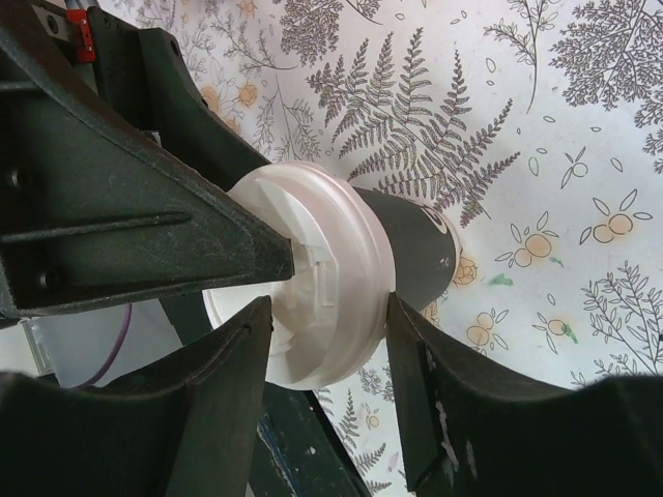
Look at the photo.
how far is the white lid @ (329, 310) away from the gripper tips 0.8 cm
